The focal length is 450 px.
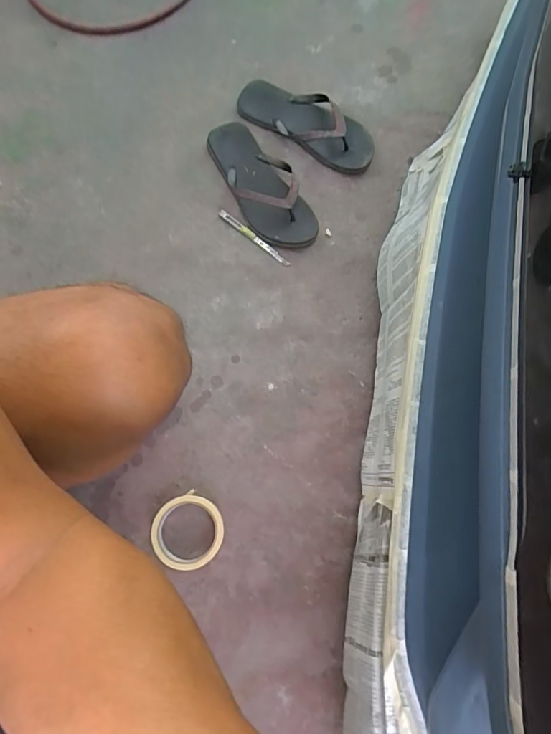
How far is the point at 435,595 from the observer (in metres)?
0.41

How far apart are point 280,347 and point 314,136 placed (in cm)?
37.4

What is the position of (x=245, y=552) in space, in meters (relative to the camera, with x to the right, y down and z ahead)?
(-0.042, 0.259, 0.633)

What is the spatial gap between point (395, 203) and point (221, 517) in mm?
594

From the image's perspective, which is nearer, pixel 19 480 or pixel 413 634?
pixel 19 480

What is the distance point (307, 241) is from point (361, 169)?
17.2cm

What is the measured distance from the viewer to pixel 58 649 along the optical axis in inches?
8.23

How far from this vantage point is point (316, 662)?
0.60 m

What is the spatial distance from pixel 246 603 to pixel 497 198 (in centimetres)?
56.4

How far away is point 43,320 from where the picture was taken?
0.32 meters

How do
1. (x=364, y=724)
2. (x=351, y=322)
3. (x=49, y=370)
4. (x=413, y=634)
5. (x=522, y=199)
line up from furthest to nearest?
(x=351, y=322) > (x=364, y=724) > (x=413, y=634) > (x=522, y=199) > (x=49, y=370)

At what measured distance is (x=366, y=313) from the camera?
731mm

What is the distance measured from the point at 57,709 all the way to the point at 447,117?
0.96m

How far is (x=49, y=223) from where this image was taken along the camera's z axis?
2.535 ft

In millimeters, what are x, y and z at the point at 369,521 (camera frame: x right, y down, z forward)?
(117, 193, 566)

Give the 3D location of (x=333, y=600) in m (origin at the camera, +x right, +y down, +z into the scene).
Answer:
(0.079, 0.316, 0.613)

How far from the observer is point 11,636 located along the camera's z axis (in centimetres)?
21.4

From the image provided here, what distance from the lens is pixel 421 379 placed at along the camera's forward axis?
0.50 meters

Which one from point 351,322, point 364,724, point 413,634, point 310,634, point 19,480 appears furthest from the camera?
point 351,322

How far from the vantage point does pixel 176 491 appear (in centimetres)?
65.7

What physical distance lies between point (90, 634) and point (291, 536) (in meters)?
0.46

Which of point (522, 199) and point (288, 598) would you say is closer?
point (522, 199)

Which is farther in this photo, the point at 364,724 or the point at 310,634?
the point at 310,634
